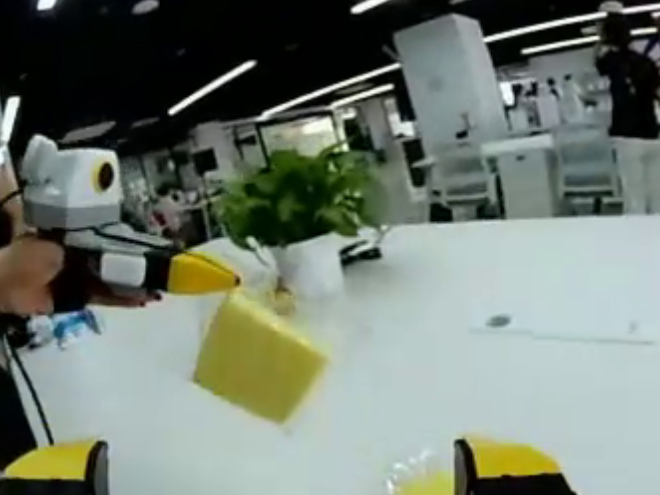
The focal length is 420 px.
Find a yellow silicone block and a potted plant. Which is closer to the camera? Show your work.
Yellow silicone block: pixel (258, 362), depth ≈ 29.7 cm
Potted plant: pixel (306, 198), depth ≈ 85.8 cm
Comparison: 29.7 < 85.8
Closer to the camera: yellow silicone block
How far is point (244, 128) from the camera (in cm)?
557.4
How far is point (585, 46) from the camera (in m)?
4.40
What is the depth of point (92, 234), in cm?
30.7
